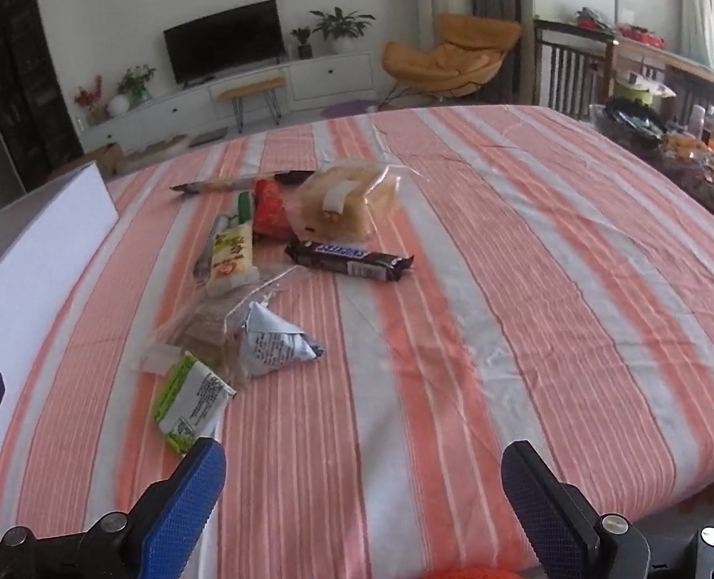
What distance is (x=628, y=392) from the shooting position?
0.648 feet

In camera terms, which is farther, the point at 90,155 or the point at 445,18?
the point at 90,155

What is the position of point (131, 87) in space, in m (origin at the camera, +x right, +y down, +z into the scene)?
(-1.723, -1.633, 2.317)

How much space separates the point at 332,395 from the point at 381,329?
0.199 feet

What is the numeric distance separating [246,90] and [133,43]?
1097 millimetres

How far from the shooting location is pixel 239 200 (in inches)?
16.33

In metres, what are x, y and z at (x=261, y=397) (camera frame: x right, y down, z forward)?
(-0.061, 0.068, 0.232)

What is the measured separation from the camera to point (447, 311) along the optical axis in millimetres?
271

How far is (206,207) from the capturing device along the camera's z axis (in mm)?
454

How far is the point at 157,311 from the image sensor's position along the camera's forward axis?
0.31 metres

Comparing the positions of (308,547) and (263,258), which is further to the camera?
(263,258)

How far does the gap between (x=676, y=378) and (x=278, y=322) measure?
27.9 centimetres

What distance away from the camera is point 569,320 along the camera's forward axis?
0.25 meters

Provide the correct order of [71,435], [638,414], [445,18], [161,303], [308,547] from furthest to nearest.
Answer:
[445,18], [161,303], [71,435], [638,414], [308,547]

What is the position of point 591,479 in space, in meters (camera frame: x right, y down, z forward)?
(0.129, 0.099, 0.162)

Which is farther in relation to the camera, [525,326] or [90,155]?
[90,155]

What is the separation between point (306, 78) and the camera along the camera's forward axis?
248.9 cm

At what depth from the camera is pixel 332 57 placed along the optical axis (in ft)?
7.96

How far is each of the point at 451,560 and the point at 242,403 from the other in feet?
0.51

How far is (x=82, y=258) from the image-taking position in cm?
39.5

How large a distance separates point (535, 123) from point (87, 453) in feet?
2.52

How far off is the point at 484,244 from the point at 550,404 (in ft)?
0.54

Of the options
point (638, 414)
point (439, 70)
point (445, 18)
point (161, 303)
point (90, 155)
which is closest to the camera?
point (638, 414)
